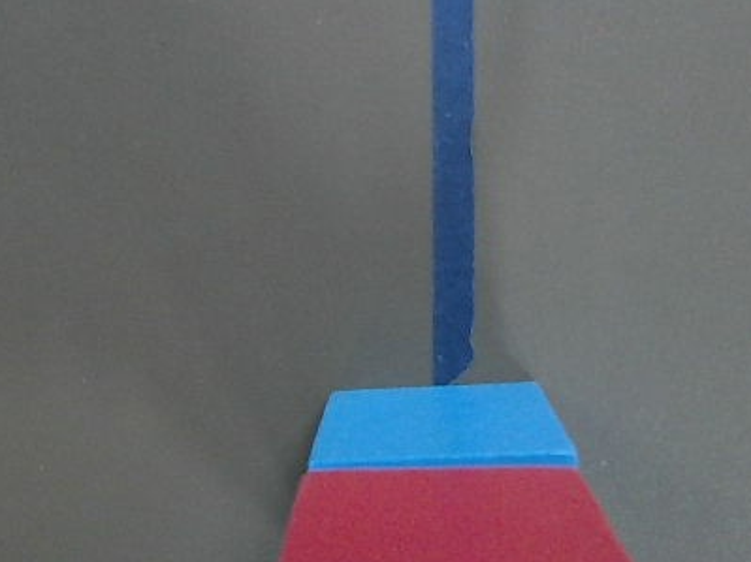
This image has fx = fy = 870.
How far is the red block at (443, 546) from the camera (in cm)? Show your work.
True size ≈ 5.1 cm
Opposite edges: (285, 546), (622, 546)
Apparent size = 622 - 285 = 337 px
Depth = focal length * true size / apparent size = 870 * 5.1 / 337 = 13.2 cm
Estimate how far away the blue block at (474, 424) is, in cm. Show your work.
True size ≈ 4.9 cm
Opposite edges: (320, 426), (559, 424)
Apparent size = sqrt((559 - 320)^2 + (426 - 424)^2) = 239 px
Depth = focal length * true size / apparent size = 870 * 4.9 / 239 = 17.8 cm
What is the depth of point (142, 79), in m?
0.21
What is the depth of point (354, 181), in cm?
20.9
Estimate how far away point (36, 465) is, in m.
0.21
